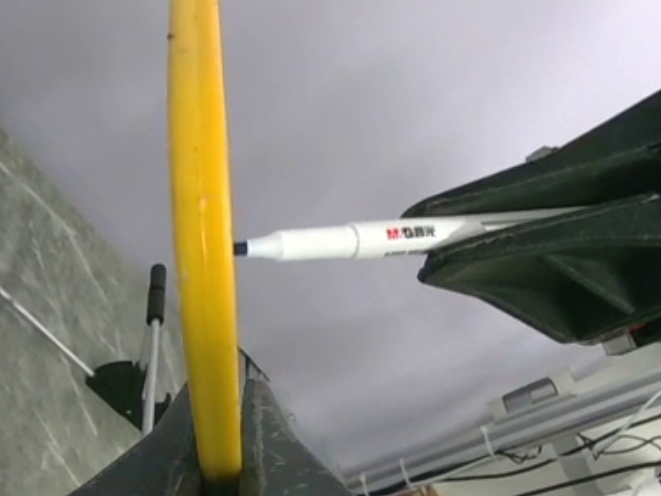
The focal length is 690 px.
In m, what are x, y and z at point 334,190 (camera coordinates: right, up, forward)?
(0.002, 0.052, 0.638)

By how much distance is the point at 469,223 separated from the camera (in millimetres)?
192

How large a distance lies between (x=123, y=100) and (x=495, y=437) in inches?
22.37

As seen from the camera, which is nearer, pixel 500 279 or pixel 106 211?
pixel 500 279

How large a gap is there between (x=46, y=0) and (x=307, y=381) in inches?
18.68

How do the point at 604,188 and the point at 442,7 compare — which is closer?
the point at 604,188

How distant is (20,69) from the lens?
52.6 centimetres

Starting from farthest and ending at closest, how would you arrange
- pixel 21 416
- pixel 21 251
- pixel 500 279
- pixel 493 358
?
pixel 493 358 → pixel 21 251 → pixel 21 416 → pixel 500 279

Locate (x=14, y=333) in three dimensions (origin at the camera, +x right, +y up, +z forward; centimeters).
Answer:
(-20.6, -5.5, 42.7)

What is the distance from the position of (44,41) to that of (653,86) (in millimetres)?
502

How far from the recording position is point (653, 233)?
0.190 meters

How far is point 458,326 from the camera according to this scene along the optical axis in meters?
0.764

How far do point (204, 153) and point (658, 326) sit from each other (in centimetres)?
20.6

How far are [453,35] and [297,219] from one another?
207 mm

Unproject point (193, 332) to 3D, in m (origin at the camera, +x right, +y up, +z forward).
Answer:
(-0.015, -0.009, 0.076)

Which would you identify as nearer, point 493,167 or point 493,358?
point 493,167

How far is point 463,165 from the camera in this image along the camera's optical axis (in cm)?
64.2

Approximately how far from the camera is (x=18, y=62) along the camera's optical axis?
0.523m

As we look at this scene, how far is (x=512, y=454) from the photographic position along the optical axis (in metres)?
0.816

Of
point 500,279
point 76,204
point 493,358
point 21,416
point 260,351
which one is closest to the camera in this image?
point 500,279

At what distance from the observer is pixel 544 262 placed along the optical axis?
0.668ft

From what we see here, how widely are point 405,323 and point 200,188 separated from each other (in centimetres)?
69.4

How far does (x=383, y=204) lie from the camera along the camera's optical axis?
2.145 ft
